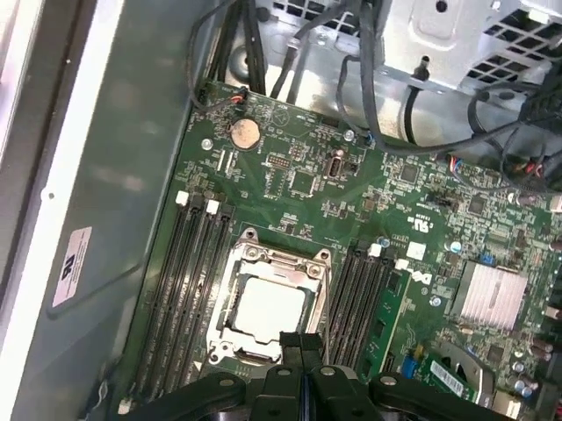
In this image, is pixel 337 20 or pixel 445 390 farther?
pixel 337 20

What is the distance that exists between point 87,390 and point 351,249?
0.195 metres

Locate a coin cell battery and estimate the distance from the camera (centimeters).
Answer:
(244, 133), 24.2 centimeters

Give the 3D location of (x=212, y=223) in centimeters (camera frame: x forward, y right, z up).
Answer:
(24.6, -4.9, -0.6)

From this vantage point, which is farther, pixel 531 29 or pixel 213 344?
pixel 213 344

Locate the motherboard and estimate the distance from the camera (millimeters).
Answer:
(299, 189), 254 millimeters

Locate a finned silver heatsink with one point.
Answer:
(493, 294)

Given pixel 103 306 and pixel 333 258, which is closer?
pixel 103 306

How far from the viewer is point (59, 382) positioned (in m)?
0.160

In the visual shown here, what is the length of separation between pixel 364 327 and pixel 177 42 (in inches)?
8.90

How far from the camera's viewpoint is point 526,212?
26.9 centimetres

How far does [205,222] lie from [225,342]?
0.087 meters

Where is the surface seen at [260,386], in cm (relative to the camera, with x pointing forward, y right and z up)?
(11.0, -0.7, -5.5)

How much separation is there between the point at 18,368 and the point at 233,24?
247mm

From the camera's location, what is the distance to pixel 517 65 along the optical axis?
23.1 centimetres

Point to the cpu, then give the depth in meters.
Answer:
(270, 305), 0.248 meters

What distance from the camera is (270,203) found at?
252mm

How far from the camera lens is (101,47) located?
0.095 m

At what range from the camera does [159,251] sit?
0.247 m

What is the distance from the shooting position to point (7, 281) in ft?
0.316

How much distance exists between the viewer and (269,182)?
0.251m
